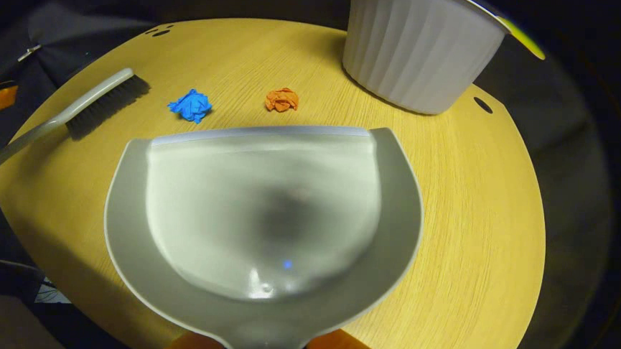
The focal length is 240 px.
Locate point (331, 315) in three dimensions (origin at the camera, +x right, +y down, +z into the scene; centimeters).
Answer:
(1.5, 8.1, 9.8)

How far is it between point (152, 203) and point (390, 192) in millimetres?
173

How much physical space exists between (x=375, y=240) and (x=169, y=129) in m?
0.240

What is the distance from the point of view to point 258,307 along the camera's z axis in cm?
11.1

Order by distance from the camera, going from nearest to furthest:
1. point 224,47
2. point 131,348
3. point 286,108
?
point 131,348, point 286,108, point 224,47

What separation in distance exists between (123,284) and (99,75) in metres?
0.499

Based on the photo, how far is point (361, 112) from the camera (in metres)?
0.270

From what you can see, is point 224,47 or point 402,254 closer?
point 402,254

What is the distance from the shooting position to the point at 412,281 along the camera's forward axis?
16.8 cm

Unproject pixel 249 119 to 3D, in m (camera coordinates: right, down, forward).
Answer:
(-0.063, -0.070, 0.239)

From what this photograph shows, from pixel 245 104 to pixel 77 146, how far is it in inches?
9.66

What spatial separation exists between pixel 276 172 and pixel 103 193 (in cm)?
18.3

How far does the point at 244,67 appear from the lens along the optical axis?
298 mm

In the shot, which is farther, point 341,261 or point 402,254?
point 341,261

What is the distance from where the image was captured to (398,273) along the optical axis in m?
0.105

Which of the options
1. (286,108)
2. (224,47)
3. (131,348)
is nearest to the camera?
(131,348)

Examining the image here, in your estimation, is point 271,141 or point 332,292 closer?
point 332,292

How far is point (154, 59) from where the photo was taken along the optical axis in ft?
1.027

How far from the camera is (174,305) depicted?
0.087 meters

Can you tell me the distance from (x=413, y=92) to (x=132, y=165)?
300 mm

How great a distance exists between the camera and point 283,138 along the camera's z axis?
168mm

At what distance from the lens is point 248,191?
0.514 ft

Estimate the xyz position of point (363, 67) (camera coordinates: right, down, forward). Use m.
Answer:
(0.075, -0.159, 0.266)
